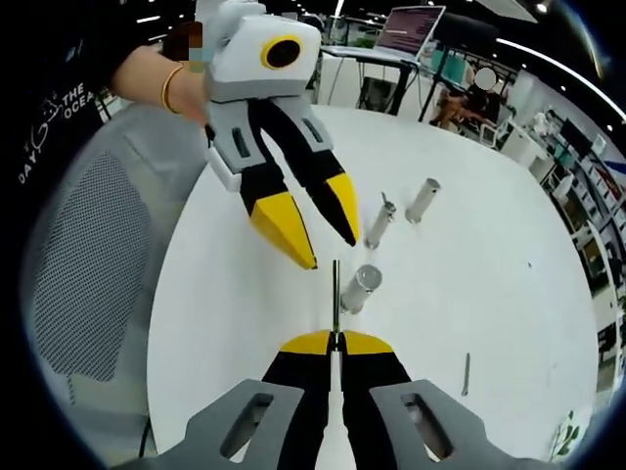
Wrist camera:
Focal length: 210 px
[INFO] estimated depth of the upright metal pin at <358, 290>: 14.3 cm.
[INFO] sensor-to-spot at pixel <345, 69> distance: 141.8 cm.
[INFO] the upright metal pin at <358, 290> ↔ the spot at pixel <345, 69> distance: 204.1 cm.
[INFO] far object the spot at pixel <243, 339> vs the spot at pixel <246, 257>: The spot at pixel <246, 257>.
